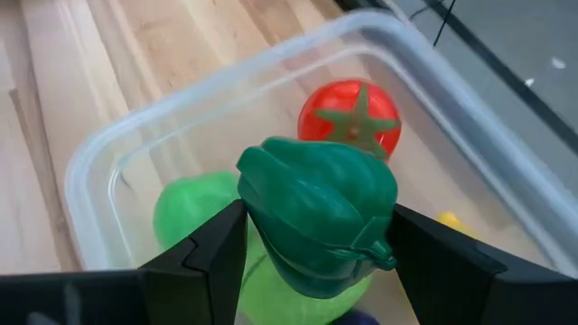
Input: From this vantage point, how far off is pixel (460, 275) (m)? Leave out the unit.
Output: 0.07
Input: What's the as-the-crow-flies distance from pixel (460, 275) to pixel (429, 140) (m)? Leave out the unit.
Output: 0.15
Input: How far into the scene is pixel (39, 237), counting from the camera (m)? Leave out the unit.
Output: 0.18
